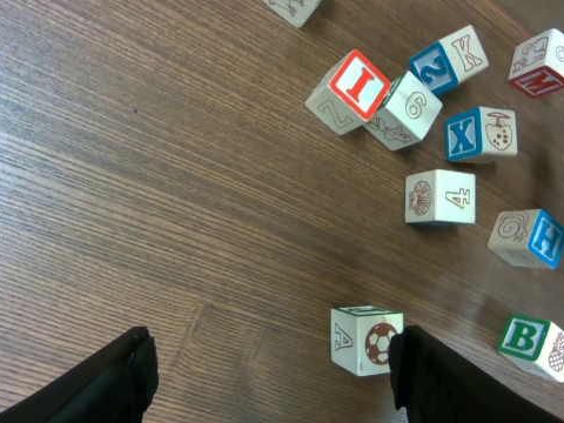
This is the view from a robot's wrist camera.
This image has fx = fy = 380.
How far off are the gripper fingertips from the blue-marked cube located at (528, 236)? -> 22.1 cm
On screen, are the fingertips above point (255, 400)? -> Yes
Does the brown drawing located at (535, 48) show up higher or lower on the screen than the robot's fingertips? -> Higher
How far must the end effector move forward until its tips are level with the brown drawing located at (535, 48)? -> 22.4 cm
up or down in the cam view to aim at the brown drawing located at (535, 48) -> Up
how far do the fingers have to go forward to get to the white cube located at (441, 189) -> 13.2 cm
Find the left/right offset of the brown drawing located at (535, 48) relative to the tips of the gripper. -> 18.4 cm right
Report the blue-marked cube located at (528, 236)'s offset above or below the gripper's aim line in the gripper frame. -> 5.0 cm down
